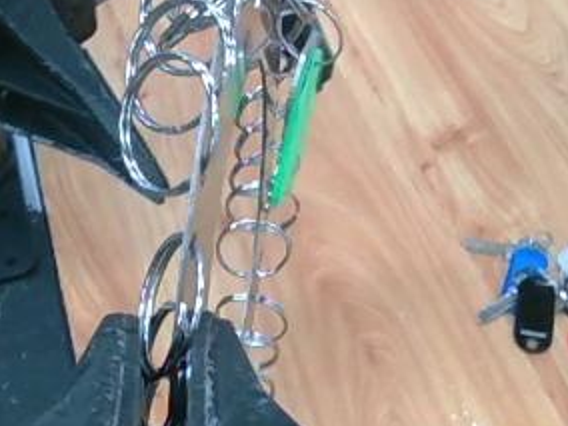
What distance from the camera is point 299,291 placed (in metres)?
0.546

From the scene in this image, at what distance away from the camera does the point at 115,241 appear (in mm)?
562

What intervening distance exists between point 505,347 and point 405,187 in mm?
127

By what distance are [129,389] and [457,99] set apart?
0.565m

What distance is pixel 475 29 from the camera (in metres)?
0.682

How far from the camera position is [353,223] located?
1.892ft

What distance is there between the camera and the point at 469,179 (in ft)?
1.968

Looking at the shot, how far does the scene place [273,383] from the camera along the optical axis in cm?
50.9

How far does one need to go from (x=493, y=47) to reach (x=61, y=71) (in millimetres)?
464

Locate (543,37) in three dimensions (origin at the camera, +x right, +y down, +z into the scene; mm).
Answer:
(190, -131, 678)

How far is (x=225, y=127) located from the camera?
0.487ft

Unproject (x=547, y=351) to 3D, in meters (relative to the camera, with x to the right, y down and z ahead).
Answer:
(0.152, 0.082, 0.529)

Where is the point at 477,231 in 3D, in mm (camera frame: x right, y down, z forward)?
(121, 12, 576)

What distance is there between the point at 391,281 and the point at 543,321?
91 mm

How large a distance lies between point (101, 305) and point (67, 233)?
6.2 cm

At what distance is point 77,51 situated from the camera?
0.904ft

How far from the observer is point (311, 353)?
1.712 ft
